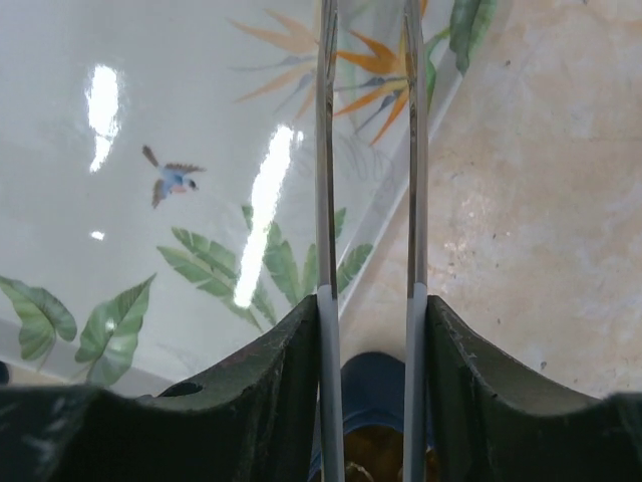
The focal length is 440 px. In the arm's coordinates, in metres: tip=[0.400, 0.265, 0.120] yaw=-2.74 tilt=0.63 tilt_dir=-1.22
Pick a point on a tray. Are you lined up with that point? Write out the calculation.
Tray: pixel (139, 261)
Where the gripper would land, going straight down: (372, 242)
Offset right in the image ~ -0.126 m
Offset up in the image ~ -0.011 m
Image right, in the arm's axes = (cos(yaw), sin(yaw)) = (cos(-2.74), sin(-2.74)) = (-0.920, -0.391)
Image up, in the arm's axes = (-sin(yaw), cos(yaw)) = (0.391, -0.920)
Move = offset right * image right + offset up * image up = -0.126 * (-0.920, -0.391) + (-0.011) * (0.391, -0.920) = (0.112, 0.059) m
New position = tip + move = (0.400, 0.265) + (0.112, 0.059) = (0.512, 0.324) m
Length of the move = sqrt(0.112**2 + 0.059**2) = 0.127 m
Lined up (within 0.02 m)? 0.127 >= 0.02, so no
